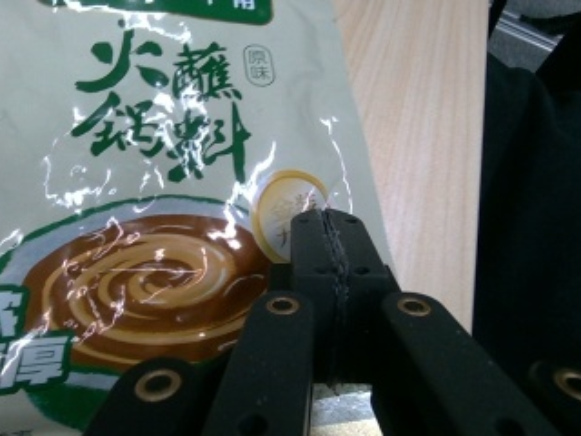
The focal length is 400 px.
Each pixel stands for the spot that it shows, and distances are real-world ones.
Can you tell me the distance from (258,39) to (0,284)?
103 millimetres

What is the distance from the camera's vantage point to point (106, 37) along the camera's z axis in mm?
118

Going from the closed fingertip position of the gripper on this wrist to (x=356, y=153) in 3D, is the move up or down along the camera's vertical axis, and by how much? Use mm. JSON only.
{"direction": "up", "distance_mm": 29}

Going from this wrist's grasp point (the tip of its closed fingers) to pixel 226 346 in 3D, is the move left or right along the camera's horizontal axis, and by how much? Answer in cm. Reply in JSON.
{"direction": "left", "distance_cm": 2.4}

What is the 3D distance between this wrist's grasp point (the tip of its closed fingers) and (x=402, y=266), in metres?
0.03

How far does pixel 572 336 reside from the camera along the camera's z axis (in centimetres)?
16.7

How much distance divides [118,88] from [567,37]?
34.2 cm

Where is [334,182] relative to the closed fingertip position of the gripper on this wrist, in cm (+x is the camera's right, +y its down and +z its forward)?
(0.4, -1.8, 0.7)

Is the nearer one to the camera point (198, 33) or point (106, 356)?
point (106, 356)

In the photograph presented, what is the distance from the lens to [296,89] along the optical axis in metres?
0.13

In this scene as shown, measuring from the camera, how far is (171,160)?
106 mm

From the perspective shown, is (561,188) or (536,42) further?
(536,42)

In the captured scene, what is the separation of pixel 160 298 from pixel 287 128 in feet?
0.20

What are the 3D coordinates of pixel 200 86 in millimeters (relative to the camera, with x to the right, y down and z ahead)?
(-27, -40, 119)

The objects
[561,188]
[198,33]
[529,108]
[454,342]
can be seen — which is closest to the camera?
[454,342]

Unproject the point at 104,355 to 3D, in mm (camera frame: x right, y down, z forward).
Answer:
(-40, 29, 84)

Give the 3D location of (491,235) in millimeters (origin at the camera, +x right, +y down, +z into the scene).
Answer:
(98, 8, 192)

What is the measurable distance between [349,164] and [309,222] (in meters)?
0.04

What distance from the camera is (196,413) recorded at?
5.3 cm

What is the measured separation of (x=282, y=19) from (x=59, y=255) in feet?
0.35

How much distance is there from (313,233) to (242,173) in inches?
1.29

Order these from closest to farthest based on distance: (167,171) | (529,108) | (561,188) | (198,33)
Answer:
1. (167,171)
2. (198,33)
3. (561,188)
4. (529,108)

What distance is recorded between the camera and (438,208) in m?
0.13

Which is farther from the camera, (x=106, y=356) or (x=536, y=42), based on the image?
(x=536, y=42)

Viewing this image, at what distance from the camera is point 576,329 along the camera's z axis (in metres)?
0.17

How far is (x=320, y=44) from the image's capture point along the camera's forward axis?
0.469 feet

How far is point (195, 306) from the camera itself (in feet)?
0.30
